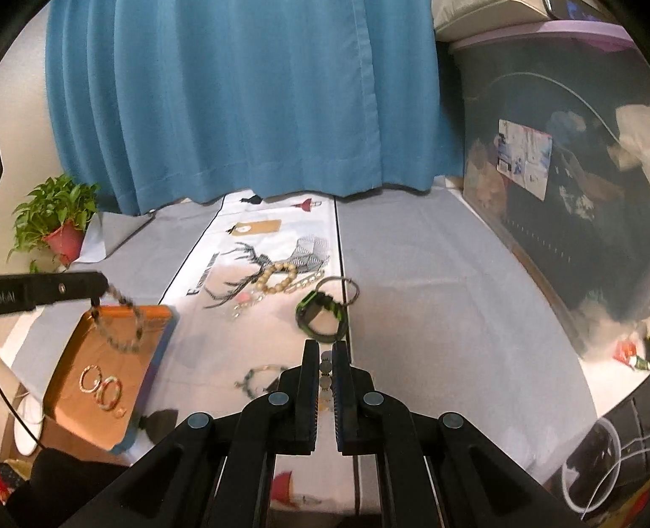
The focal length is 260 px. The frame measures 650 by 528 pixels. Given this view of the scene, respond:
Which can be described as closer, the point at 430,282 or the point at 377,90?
the point at 430,282

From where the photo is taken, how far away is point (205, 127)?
570 mm

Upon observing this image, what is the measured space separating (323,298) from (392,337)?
0.329 ft

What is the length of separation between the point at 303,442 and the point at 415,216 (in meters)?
0.557

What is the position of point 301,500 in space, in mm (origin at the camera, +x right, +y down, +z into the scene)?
(-20, 211, 160)

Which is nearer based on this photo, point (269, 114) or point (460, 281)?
point (460, 281)

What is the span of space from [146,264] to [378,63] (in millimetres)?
694

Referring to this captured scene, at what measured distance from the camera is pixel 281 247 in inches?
19.23

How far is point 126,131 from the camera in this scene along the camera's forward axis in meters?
0.510

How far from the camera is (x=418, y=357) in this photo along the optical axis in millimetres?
276

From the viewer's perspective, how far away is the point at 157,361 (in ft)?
0.924

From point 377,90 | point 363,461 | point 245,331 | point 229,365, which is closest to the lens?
point 363,461

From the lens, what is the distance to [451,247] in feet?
1.466

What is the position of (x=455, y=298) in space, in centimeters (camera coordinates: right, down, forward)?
(19.1, 4.9, 34.5)

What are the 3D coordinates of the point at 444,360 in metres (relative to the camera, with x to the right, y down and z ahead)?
(0.142, 0.112, 0.267)

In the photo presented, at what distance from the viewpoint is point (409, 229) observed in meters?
0.507

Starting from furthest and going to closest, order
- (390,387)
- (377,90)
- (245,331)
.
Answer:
1. (377,90)
2. (245,331)
3. (390,387)

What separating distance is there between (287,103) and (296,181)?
201 millimetres

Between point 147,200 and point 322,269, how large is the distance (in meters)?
0.641

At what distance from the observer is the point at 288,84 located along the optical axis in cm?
48.5

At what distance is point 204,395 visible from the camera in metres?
0.251

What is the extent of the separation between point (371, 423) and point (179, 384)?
29.6 cm

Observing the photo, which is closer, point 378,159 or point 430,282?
point 430,282
